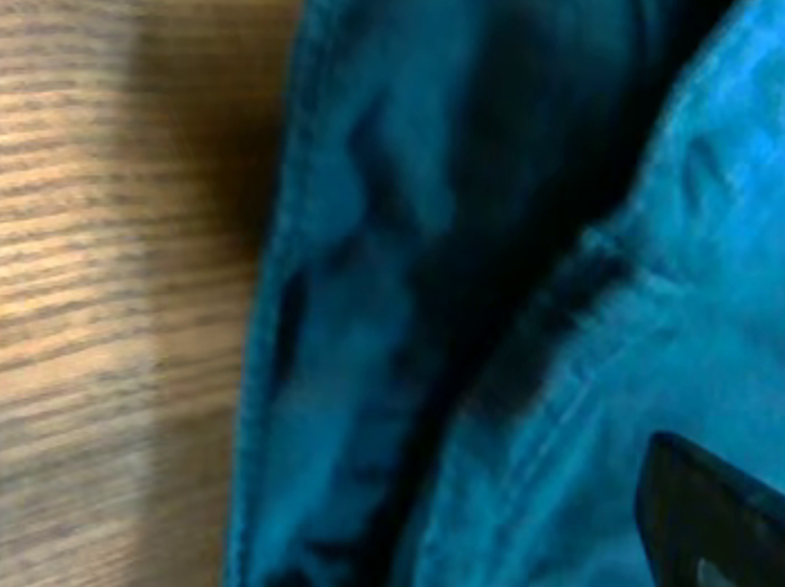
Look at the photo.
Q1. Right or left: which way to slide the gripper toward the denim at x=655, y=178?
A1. right

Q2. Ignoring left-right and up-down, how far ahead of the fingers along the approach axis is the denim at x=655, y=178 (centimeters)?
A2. 6.8 cm

